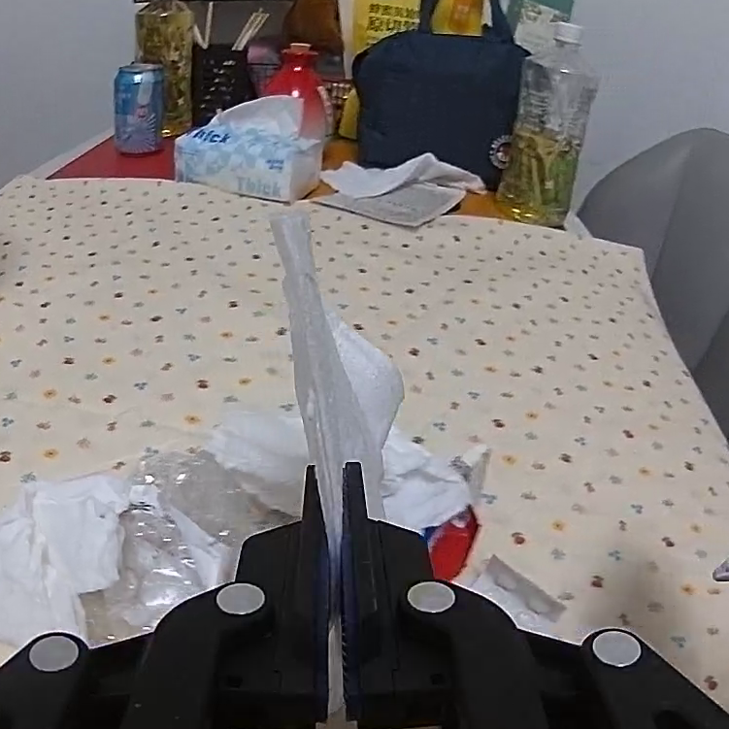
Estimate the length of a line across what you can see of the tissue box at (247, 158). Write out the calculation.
Physical span ≈ 6.9 cm
Edge pixels: (242, 194), (252, 129)
Span in the image = √((252 − 242)² + (194 − 129)²) = 66 px
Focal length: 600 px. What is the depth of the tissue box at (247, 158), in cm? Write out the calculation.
Depth = focal length × physical span / span in the image = 600 × 6.9 / 66 = 62.7 cm
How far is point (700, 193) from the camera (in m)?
0.67
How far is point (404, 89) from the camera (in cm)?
66.8
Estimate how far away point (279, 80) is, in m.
0.68
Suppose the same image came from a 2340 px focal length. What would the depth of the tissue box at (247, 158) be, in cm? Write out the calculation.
Depth = focal length × physical span / span in the image = 2340 × 6.9 / 66 = 244.6 cm
